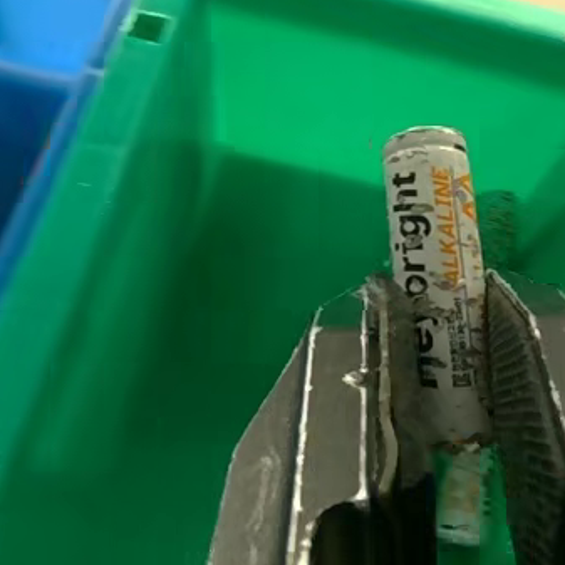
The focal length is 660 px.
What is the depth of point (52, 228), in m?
0.111
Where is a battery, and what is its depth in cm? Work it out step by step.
Location: (436, 264)
Endpoints: (420, 127), (460, 445)
Span in pixels = √((460 − 420)² + (445 − 127)²) = 321 px
Real span ≈ 4.6 cm
Distance from the camera = focal length × real span ÷ span in pixels = 660 × 4.6 ÷ 321 = 9.5 cm
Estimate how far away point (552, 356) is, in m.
0.069
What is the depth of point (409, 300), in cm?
9.2
